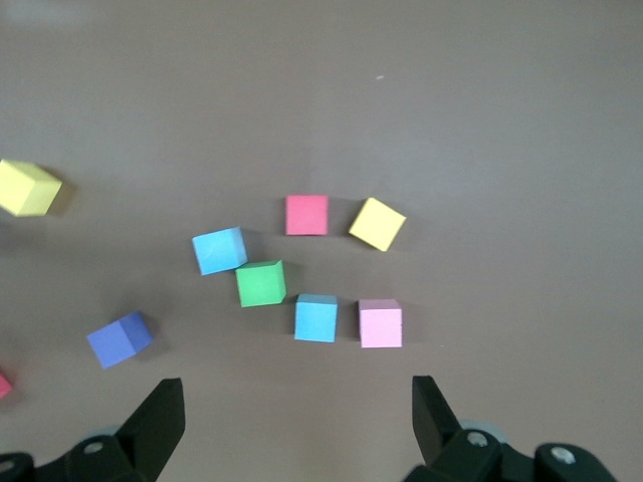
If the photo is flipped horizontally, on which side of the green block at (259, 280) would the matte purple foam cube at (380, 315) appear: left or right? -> left
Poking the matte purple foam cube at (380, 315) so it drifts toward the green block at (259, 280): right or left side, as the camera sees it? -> right
